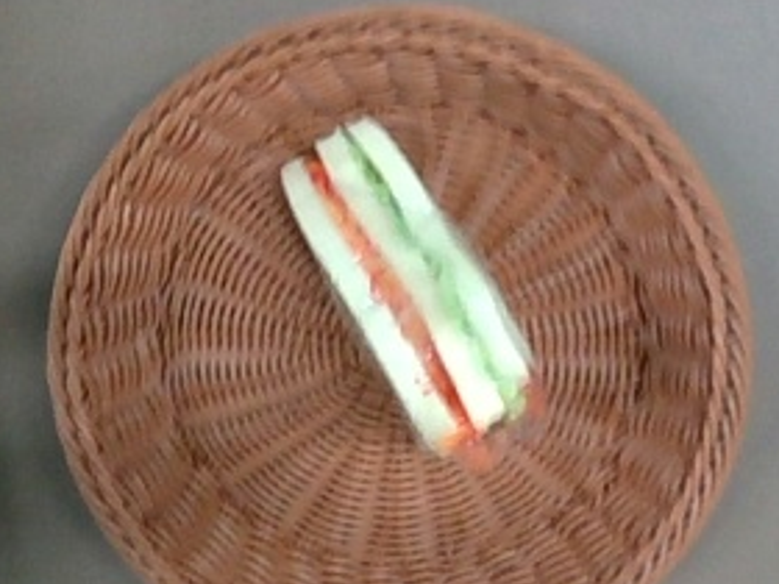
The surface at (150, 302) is 0.020m above the table.
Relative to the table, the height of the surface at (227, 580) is 0.037m.
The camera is 0.489m above the table.
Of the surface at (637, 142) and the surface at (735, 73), the surface at (735, 73) is lower.
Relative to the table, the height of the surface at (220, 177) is 0.018m.
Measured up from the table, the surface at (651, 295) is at 0.017m.
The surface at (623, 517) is 0.035m above the table.
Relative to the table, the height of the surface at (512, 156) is 0.016m.
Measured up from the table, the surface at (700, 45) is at 0.000m.
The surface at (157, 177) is 0.044m above the table.
